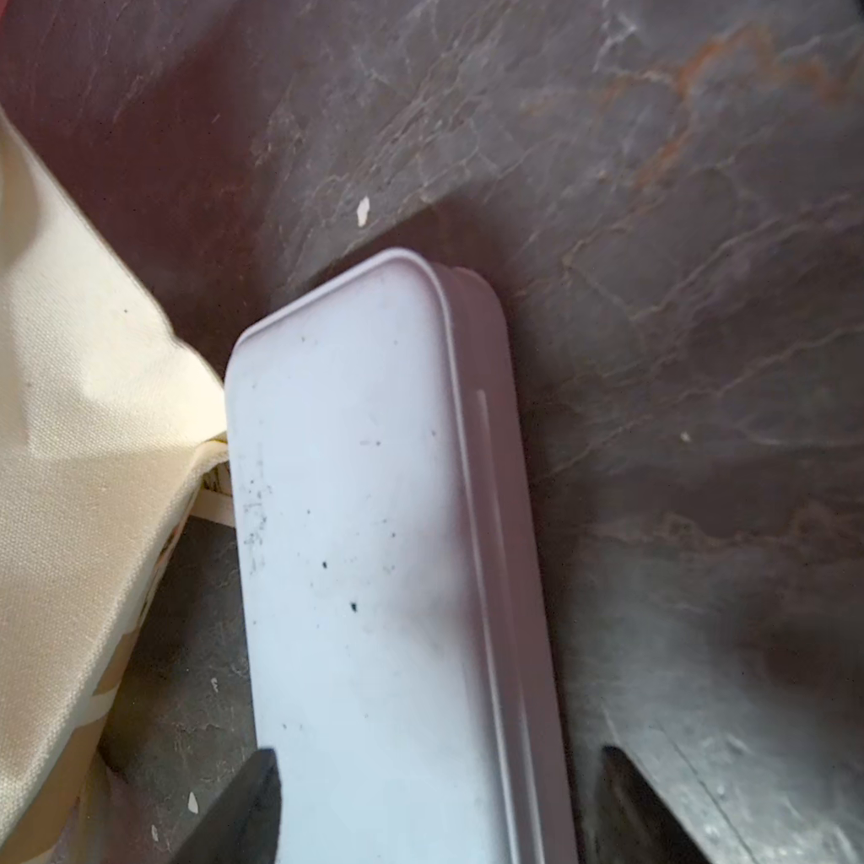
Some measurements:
Are the fingertips left or right of the pale blue-grey pencil case @ <381, 540> from this viewpoint?
right
Would the gripper fingertips overshoot the pale blue-grey pencil case @ <381, 540> given a forward move of 7.2 cm?
Yes
